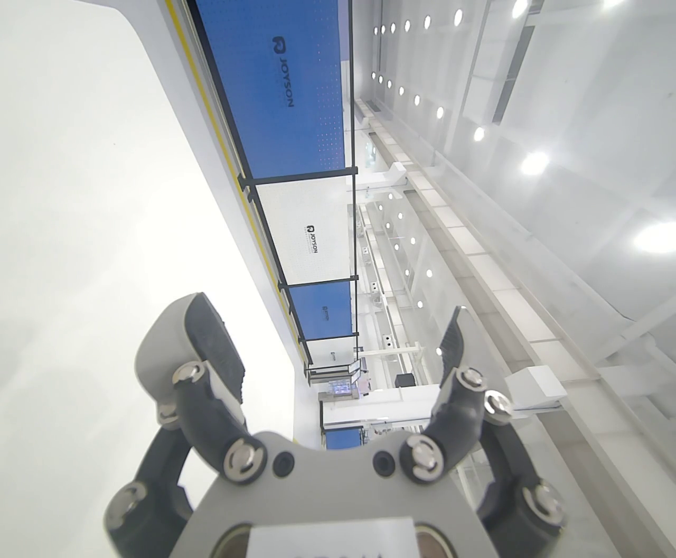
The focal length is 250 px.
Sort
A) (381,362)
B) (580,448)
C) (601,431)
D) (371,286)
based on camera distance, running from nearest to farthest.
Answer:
(601,431)
(580,448)
(381,362)
(371,286)

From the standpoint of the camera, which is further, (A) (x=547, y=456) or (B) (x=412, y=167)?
(B) (x=412, y=167)

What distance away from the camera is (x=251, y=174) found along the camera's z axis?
83.15 inches

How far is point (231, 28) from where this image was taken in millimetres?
1551

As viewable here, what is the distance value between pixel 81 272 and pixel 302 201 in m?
2.10

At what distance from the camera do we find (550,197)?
3292 millimetres

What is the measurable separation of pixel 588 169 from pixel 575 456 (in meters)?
3.52

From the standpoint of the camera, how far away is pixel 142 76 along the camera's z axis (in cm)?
28.8

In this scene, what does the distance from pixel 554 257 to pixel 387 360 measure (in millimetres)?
4020

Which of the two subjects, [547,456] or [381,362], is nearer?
[547,456]

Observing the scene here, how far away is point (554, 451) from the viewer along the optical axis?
2960 mm

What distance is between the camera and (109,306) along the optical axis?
0.22 meters

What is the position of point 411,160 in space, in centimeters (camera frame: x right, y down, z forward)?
(215.6, -369.6, 656.8)

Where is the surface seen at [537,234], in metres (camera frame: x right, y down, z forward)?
(3.033, -0.892, 3.506)

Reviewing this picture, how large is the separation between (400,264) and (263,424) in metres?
7.27

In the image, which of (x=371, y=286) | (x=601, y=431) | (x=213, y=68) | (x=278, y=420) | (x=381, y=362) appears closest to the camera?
(x=278, y=420)

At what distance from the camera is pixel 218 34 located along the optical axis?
5.154 ft

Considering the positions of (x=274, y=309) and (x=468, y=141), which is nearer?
(x=274, y=309)

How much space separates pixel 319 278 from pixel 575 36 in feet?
15.19

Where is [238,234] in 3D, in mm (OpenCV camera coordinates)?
(-798, -506, 2015)

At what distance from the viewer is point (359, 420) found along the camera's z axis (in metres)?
4.56

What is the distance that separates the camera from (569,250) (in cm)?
310.3

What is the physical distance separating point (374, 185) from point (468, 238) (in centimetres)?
297.0
